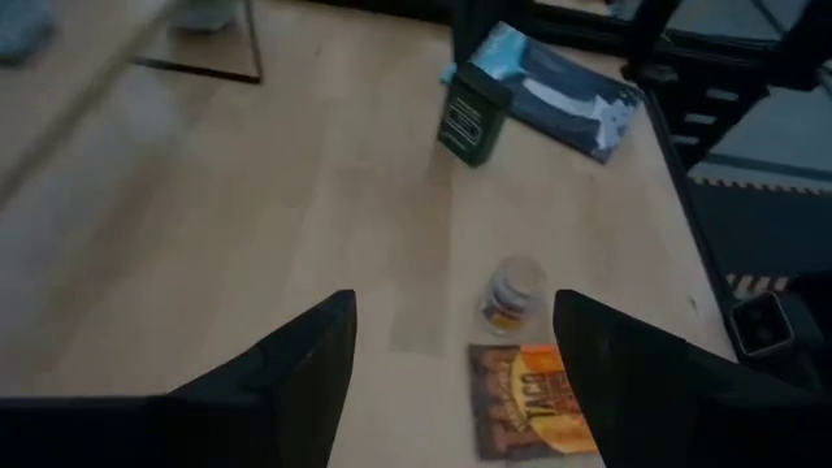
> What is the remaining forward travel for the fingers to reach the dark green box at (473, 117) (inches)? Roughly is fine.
12
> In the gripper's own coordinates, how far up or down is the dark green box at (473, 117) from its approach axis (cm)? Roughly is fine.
3 up
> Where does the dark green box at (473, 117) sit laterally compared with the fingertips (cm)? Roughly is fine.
4 right
